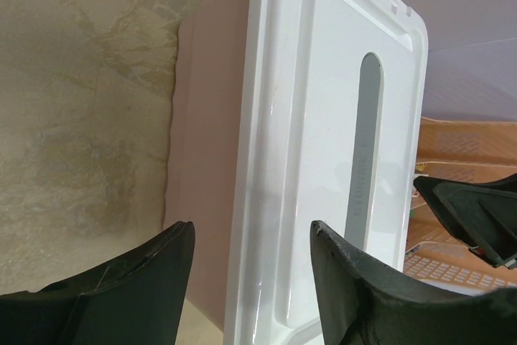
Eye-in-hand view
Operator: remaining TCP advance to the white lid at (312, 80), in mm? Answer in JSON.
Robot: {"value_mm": 84}
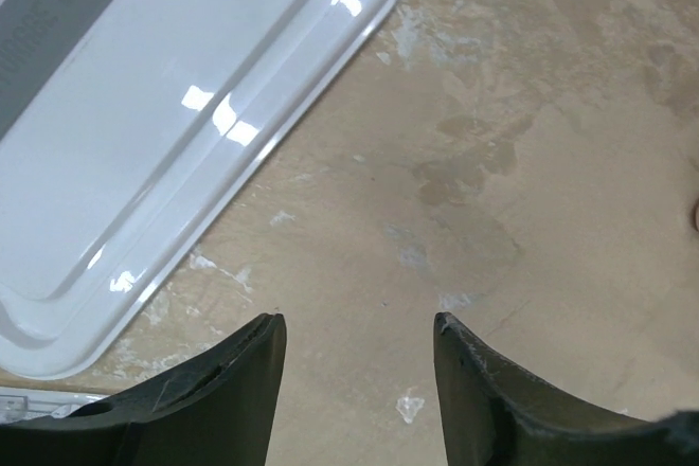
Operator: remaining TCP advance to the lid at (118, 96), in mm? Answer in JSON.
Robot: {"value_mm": 119}
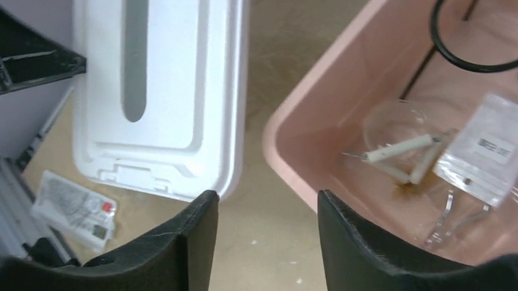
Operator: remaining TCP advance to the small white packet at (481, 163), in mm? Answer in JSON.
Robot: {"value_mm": 98}
